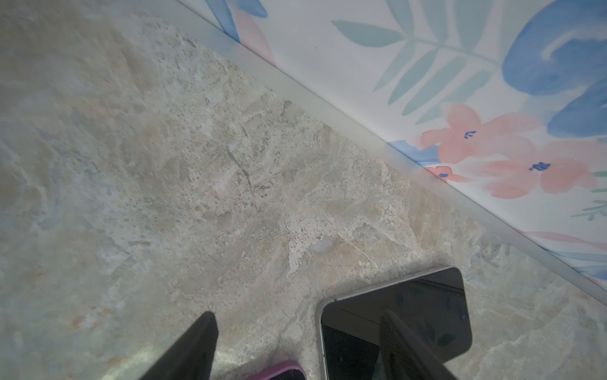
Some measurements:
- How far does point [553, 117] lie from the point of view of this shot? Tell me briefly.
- Somewhere near 15.0 cm.
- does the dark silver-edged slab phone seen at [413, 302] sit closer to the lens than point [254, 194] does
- no
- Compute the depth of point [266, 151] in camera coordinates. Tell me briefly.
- Looks like 15.9 cm.
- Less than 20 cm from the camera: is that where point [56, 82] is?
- yes
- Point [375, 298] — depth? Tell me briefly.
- Somewhere near 16.7 cm.
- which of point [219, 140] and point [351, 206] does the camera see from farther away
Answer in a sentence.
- Point [351, 206] sits farther back.
